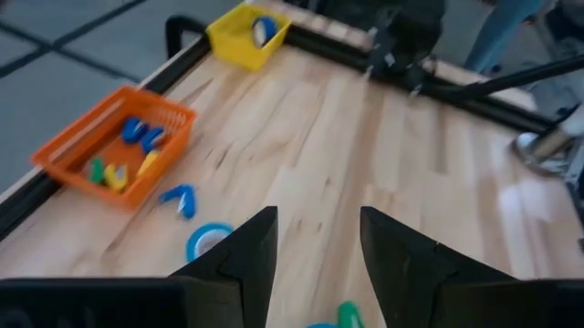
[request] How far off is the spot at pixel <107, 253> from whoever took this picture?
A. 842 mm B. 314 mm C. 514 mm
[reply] B
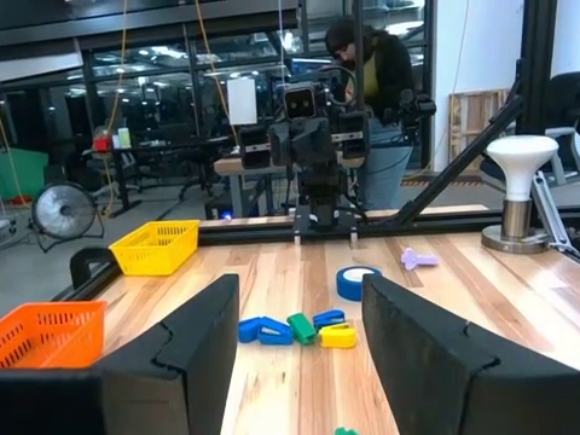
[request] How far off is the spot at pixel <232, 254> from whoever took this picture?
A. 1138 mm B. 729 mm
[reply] B
